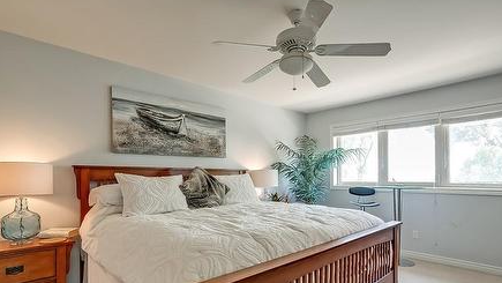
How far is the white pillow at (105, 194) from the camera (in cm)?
249.4
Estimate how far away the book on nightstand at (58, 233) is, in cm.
235.5
